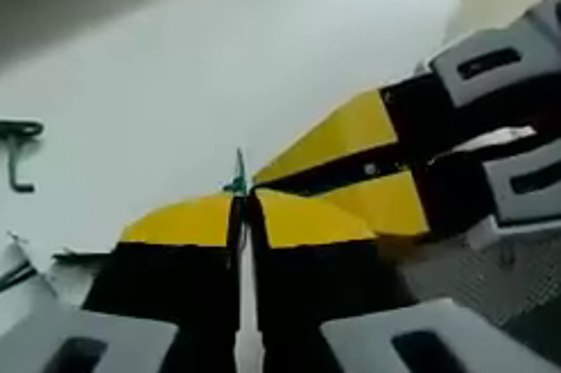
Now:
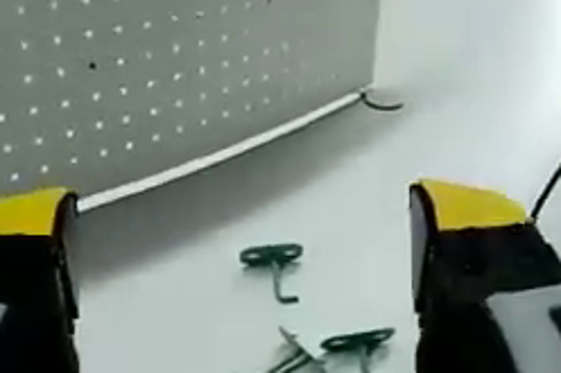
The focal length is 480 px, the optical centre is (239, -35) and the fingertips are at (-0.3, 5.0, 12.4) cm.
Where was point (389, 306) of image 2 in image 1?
[128, 214]
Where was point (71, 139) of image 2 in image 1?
out of view
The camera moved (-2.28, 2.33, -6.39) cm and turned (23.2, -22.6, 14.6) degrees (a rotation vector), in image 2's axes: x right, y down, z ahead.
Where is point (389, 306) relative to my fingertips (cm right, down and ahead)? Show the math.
Same point in image 1: (128, 214)
Lens distortion: too large to triangulate
Estimated depth ≈ 24.4 cm
Right of the camera ≈ 9.8 cm
Down from the camera ≈ 22.3 cm
Offset = (right, down, depth) - fingertips = (9.8, 22.3, 24.4) - (-0.3, 5.0, 12.4) = (10.1, 17.3, 12.0) cm
Between the fingers? no
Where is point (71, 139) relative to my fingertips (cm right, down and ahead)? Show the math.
Same point in image 1: out of view, so can't triangulate
Estimated depth ≈ 34.0 cm
Right of the camera ≈ -13.1 cm
Down from the camera ≈ 13.5 cm
Offset = (right, down, depth) - fingertips = (-13.1, 13.5, 34.0) - (-0.3, 5.0, 12.4) = (-12.8, 8.5, 21.6) cm
Between the fingers? no
